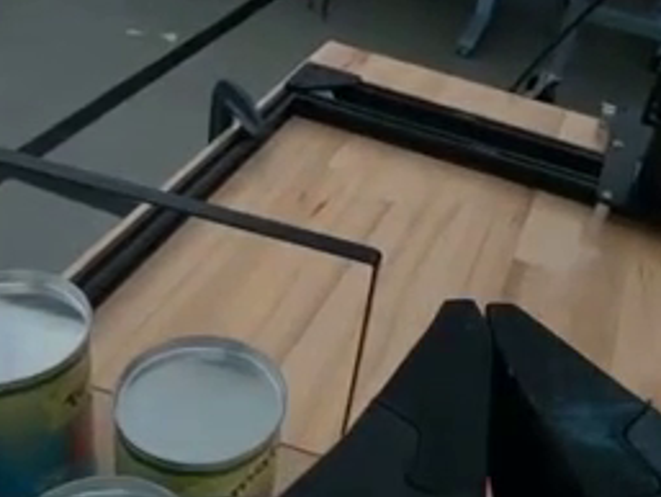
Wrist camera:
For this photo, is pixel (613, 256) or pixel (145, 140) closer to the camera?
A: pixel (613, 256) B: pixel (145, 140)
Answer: A
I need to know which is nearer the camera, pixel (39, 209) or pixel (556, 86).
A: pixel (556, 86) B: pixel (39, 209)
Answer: B
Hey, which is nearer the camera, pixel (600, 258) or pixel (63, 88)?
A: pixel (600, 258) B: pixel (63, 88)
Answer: A
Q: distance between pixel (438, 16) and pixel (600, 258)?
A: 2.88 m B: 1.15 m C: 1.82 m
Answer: A
